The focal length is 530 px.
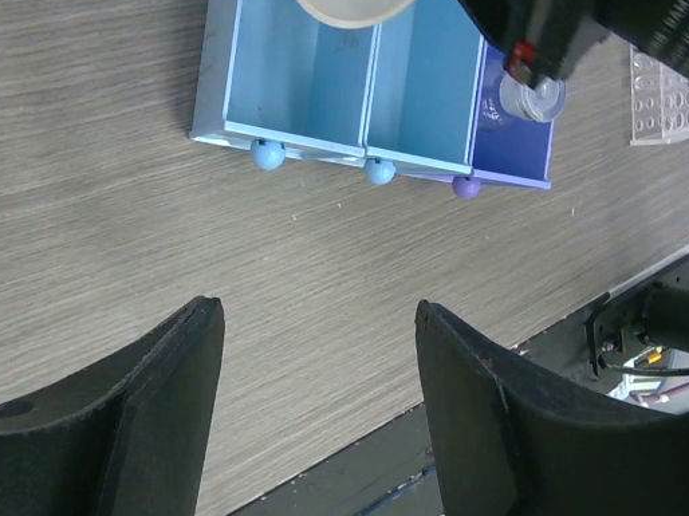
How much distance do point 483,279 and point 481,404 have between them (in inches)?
14.35

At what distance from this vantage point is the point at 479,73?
0.306m

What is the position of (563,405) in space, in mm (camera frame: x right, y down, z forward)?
(30, 20, 74)

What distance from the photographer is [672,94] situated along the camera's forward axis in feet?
1.745

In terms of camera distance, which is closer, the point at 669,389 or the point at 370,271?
the point at 370,271

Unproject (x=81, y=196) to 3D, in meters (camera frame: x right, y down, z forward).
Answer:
(-0.139, -0.033, 0.272)

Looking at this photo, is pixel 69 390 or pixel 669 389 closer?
pixel 69 390

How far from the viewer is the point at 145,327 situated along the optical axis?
11.82 inches

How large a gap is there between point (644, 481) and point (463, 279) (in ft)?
1.259

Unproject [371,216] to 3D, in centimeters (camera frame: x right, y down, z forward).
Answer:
(1.9, -3.0, 37.3)

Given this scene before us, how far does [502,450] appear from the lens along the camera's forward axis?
78mm

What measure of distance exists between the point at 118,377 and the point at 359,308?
0.297 metres

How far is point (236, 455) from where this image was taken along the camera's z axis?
34.3 centimetres

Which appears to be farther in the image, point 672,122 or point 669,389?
point 669,389

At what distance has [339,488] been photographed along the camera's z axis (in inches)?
15.42

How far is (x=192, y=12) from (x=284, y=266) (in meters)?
0.160

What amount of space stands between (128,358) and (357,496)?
350 millimetres

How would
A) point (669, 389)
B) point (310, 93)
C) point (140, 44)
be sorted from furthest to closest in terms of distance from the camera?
1. point (669, 389)
2. point (310, 93)
3. point (140, 44)

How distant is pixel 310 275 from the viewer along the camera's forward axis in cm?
35.3

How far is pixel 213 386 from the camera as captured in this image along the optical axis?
0.135 meters

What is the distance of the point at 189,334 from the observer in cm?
11.0

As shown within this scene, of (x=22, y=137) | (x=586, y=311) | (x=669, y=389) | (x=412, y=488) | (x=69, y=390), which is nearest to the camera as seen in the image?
(x=69, y=390)

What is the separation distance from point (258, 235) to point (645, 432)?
0.296 m
